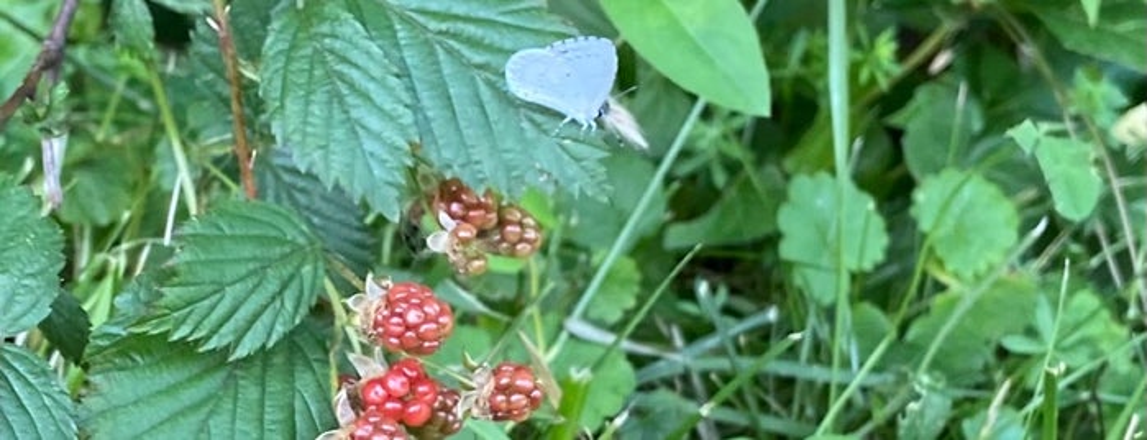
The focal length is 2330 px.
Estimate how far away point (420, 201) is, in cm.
36.2
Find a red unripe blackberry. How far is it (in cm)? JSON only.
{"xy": [411, 319], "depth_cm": 33.1}
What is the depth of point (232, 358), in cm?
34.0
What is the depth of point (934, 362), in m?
0.46
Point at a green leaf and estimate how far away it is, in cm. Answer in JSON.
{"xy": [240, 278], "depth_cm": 34.4}
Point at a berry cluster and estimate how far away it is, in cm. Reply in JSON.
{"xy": [479, 229], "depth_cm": 35.7}
